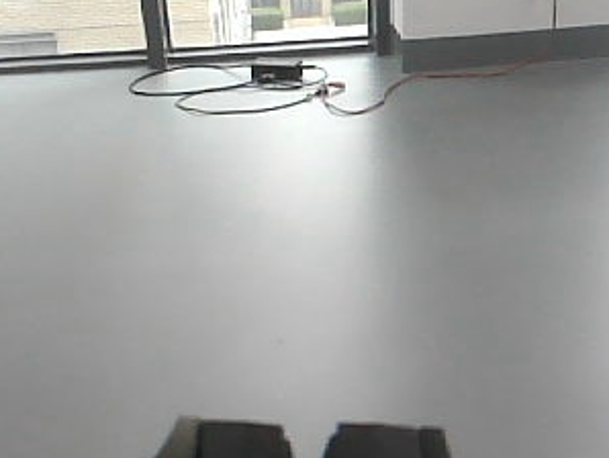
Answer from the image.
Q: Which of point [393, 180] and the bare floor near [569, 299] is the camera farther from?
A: I think point [393, 180].
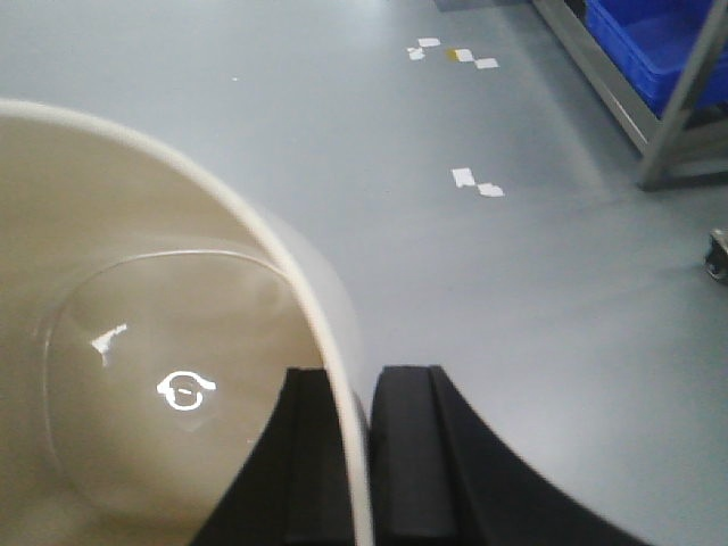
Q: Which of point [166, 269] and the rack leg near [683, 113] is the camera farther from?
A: I think the rack leg near [683, 113].
